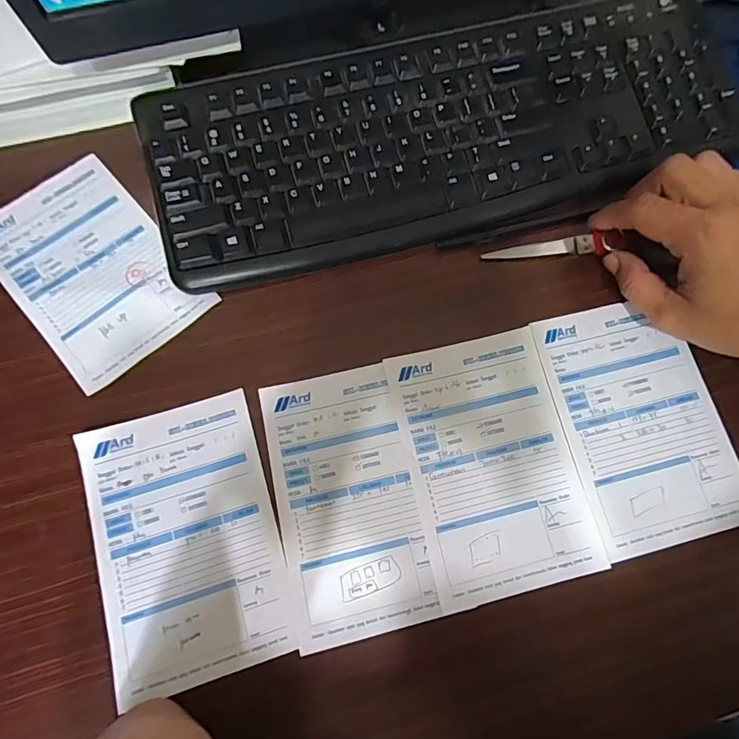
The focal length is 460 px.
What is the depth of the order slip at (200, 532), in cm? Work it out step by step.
Edges: (157, 414), (211, 681)
Real size ≈ 16.5 cm
Apparent size = √((211 - 157)² + (681 - 414)²) = 272 px
Depth = focal length × real size / apparent size = 460 × 16.5 / 272 = 27.9 cm
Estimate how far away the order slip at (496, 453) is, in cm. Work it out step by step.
Edges: (463, 343), (525, 593)
Real size ≈ 16.5 cm
Apparent size = √((525 - 463)² + (593 - 343)²) = 258 px
Depth = focal length × real size / apparent size = 460 × 16.5 / 258 = 29.4 cm
